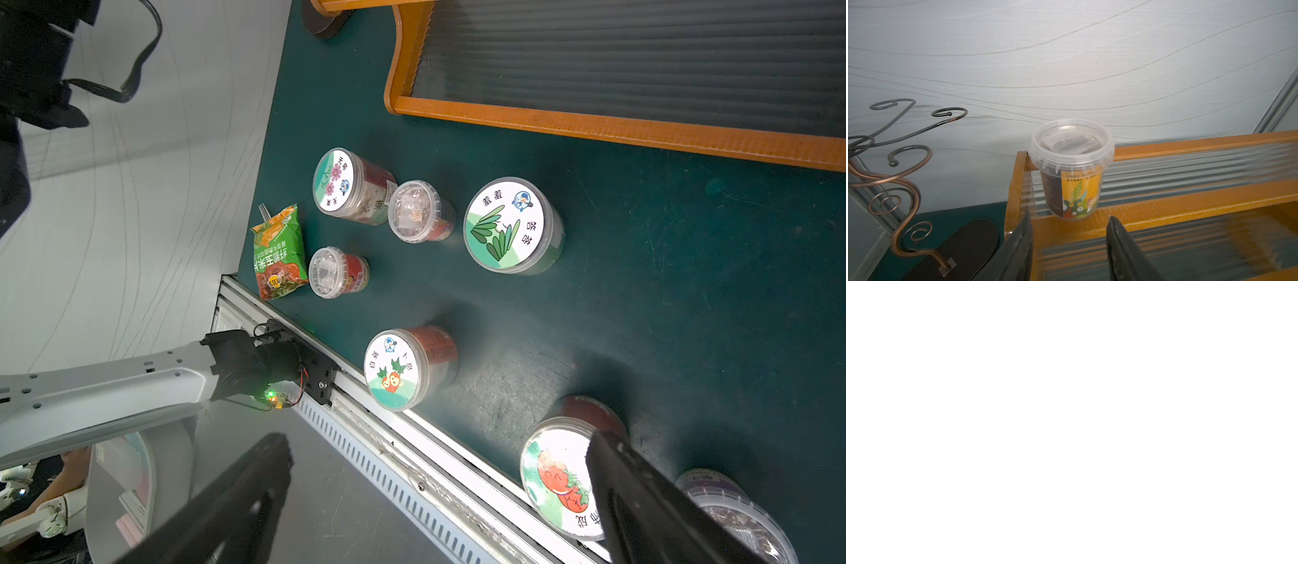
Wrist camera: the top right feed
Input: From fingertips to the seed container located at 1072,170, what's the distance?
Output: about 3.2 cm
